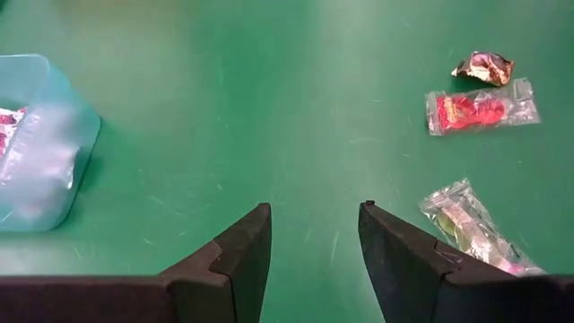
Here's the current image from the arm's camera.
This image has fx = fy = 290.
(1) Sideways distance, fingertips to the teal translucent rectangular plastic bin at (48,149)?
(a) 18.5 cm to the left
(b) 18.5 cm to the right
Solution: a
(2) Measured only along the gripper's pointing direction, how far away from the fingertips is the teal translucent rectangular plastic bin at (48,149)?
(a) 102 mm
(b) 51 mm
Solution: a
